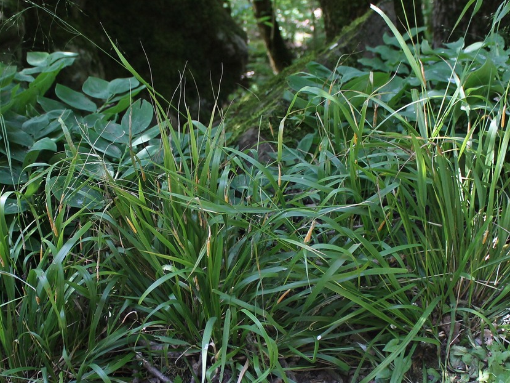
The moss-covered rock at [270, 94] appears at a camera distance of 1.84 metres.
